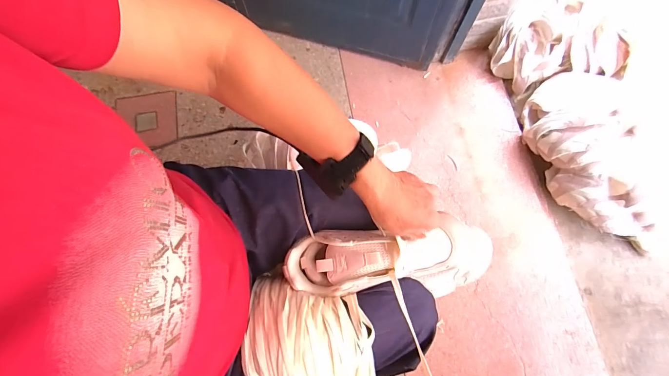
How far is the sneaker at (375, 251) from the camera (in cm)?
46.0
